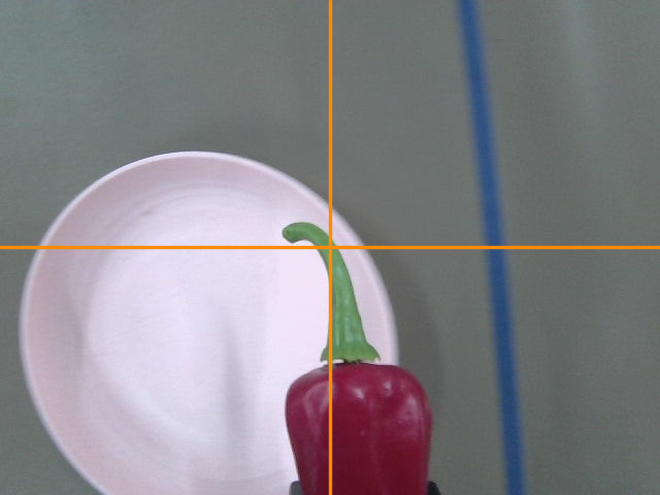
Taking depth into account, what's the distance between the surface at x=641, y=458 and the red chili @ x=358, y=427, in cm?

21.2 centimeters.

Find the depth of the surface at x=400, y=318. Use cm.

26.4 centimeters.

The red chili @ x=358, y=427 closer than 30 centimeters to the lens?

Yes.

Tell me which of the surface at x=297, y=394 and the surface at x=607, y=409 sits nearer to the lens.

The surface at x=297, y=394.

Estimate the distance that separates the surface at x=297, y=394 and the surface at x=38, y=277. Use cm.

20.7 centimeters.

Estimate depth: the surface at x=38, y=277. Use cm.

27.0 centimeters.

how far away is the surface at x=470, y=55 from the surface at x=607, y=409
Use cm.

20.4 centimeters.

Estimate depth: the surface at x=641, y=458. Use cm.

25.2 centimeters.

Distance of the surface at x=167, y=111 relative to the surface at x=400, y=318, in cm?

17.9 centimeters.

